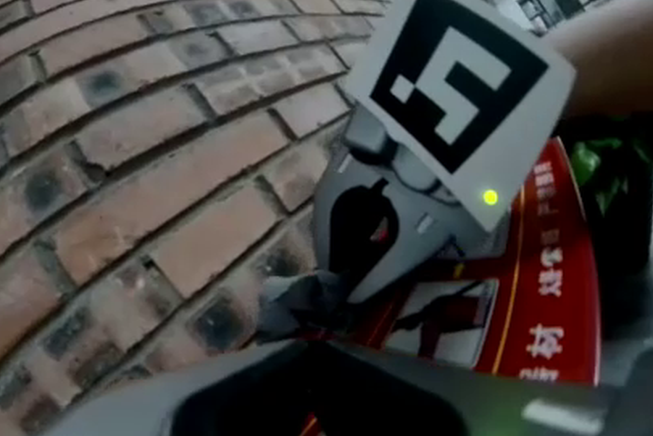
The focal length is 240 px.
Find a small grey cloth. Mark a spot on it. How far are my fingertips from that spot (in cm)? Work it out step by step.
Where the fingertips would meet: pixel (314, 331), depth ≈ 11.0 cm
Small grey cloth: pixel (305, 302), depth ≈ 16.4 cm
Ahead = object depth - fingertip depth = 16.4 - 11.0 = 5.4 cm
Right of the fingertips ≈ -0.2 cm
Down from the fingertips ≈ 0.4 cm
Distance = √(ahead² + right² + down²) = √(5.4² + (-0.2)² + 0.4²) = 5.4 cm
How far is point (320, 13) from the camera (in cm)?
34.8
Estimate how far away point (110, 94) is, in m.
0.175
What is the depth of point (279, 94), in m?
0.265
